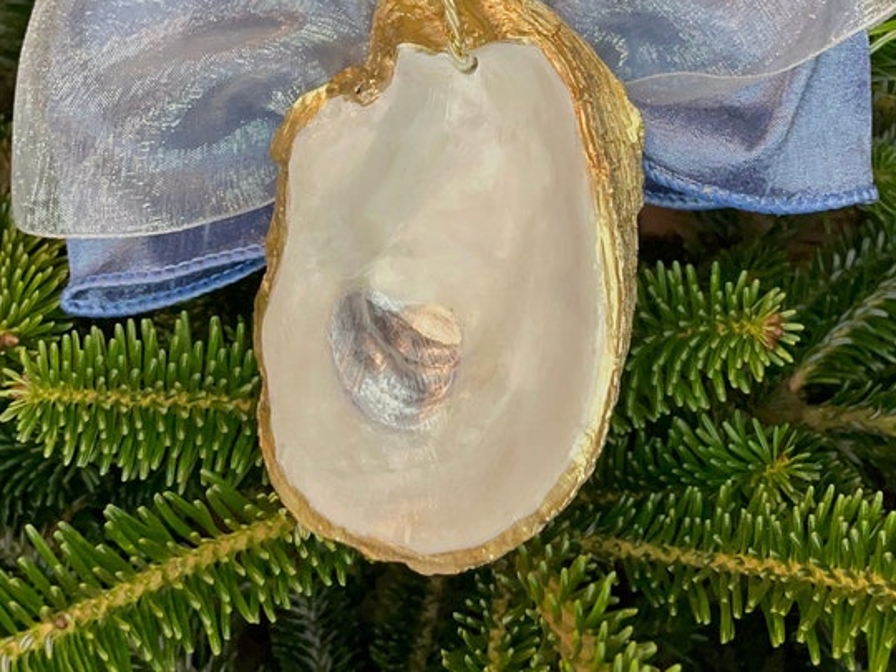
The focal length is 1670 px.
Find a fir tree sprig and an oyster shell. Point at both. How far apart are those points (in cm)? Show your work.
Fir tree sprig: pixel (141, 400), depth ≈ 26.9 cm
Oyster shell: pixel (450, 276), depth ≈ 26.4 cm
Difference in the image plane ≈ 5.4 cm
Depth difference = 26.9 − 26.4 = 0.5 cm
Distance = √(difference in the image plane² + depth difference²) = √(5.4² + 0.5²) = 5.4 cm
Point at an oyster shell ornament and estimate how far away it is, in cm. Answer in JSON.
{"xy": [437, 148], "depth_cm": 25.7}
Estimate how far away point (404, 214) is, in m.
0.263
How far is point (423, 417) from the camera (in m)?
0.260
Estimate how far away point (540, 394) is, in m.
0.251
